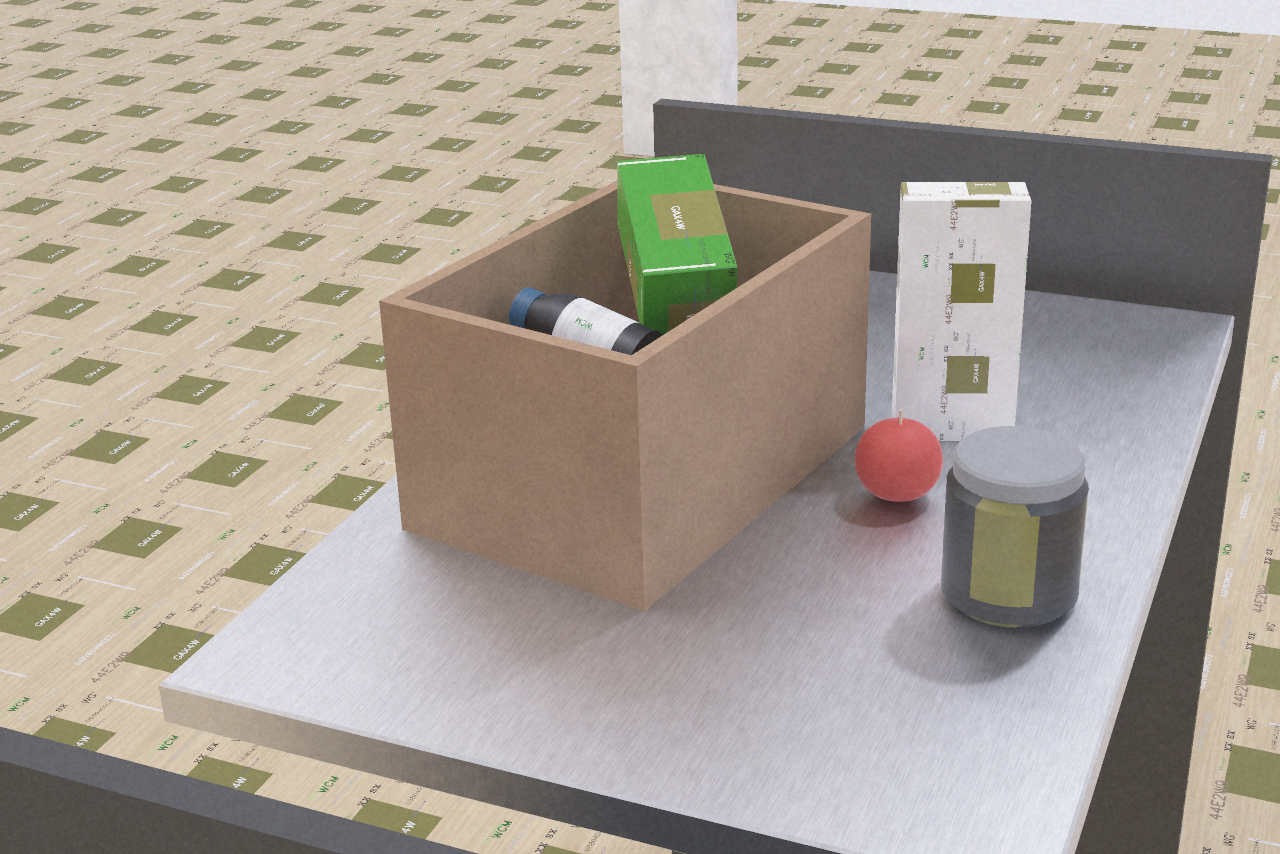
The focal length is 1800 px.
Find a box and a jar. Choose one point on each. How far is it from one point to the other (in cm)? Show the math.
Box: pixel (673, 238), depth: about 121.4 cm
Jar: pixel (1014, 526), depth: about 106.5 cm
Difference in the image plane: about 27.3 cm
Depth difference = 121.4 - 106.5 = 14.9 cm
Distance = sqrt(difference in the image plane^2 + depth difference^2) = sqrt(27.3^2 + 14.9^2) = 31.1 cm
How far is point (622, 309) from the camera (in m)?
1.384
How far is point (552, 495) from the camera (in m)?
1.137
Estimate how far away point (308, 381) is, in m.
3.282
